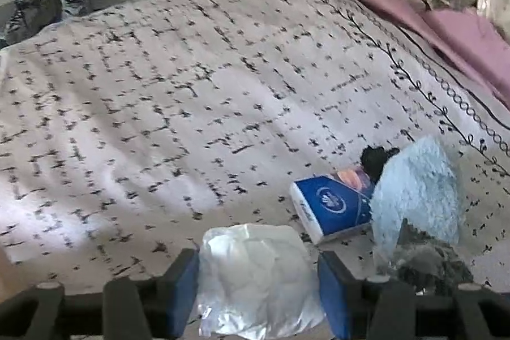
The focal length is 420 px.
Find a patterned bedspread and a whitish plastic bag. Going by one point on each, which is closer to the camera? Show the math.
Patterned bedspread: at (153, 121), depth ≈ 39.0 cm
Whitish plastic bag: at (257, 271), depth ≈ 14.2 cm
Comparison: 14.2 < 39.0
Closer to the camera: whitish plastic bag
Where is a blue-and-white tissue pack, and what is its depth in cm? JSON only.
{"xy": [333, 205], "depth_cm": 32.1}
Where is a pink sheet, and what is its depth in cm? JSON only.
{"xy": [465, 39], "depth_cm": 52.5}
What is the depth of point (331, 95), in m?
0.423
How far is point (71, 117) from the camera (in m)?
0.376
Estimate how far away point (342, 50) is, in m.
0.462
